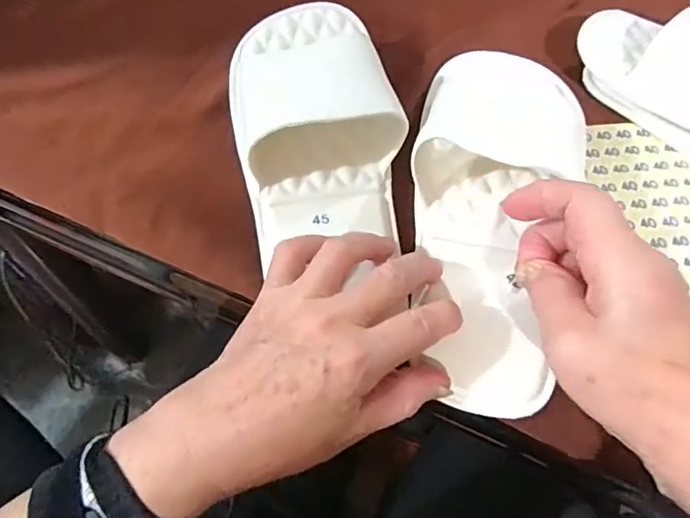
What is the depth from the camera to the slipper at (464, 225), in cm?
31.1
